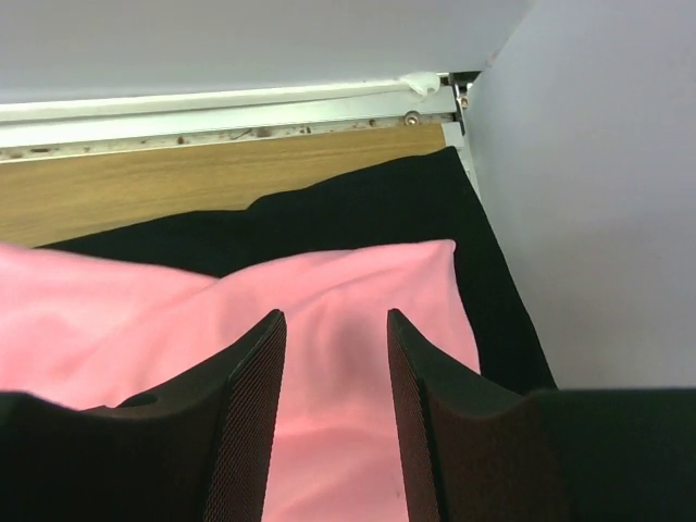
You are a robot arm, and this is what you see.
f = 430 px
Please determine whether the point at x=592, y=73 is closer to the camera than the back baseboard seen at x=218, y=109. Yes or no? yes
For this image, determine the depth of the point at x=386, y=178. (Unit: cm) 24.3 cm
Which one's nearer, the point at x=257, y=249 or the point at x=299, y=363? the point at x=299, y=363
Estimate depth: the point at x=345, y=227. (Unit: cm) 23.4 cm
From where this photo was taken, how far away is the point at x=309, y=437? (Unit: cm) 19.6 cm
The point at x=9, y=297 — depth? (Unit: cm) 19.4 cm
